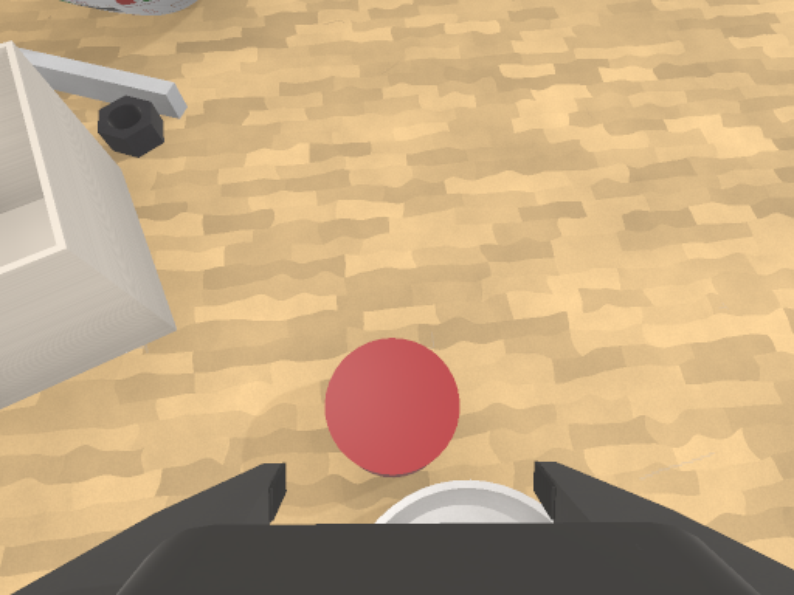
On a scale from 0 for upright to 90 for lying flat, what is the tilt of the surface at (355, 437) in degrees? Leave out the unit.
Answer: 90
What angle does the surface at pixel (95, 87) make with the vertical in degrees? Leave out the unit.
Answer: 1
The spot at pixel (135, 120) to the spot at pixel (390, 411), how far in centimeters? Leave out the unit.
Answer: 20.7
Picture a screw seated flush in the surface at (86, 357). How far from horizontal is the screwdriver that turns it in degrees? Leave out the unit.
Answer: 0
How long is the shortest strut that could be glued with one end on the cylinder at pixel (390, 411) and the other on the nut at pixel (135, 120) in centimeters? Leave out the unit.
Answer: 16.0
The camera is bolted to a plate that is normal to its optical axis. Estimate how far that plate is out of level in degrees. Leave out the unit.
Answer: 23
